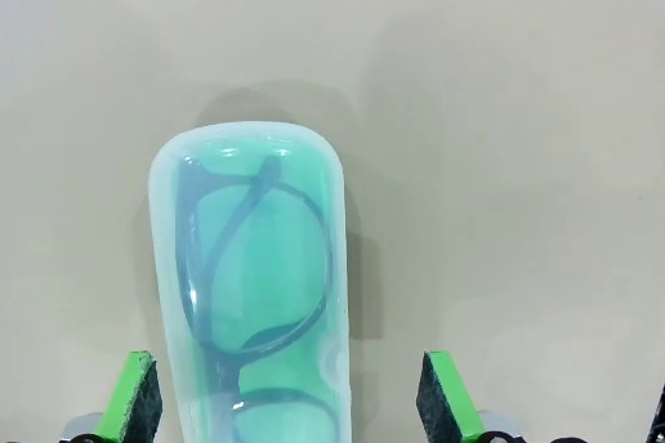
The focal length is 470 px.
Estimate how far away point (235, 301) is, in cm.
14.2
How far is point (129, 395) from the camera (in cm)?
11.2
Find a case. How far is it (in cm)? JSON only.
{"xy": [254, 326], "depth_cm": 14.4}
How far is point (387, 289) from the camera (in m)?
0.17
